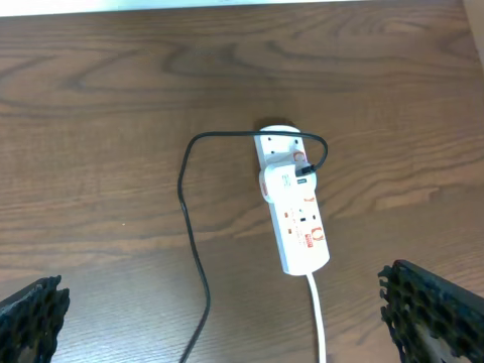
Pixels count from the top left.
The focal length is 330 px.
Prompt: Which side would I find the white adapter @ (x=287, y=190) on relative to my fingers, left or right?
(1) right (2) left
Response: (1)

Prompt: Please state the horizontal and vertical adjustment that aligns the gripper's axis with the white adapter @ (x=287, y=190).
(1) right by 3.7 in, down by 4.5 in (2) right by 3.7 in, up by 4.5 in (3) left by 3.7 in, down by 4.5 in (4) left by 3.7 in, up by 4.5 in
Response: (1)

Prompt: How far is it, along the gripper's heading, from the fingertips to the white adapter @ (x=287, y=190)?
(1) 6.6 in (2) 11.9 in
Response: (2)

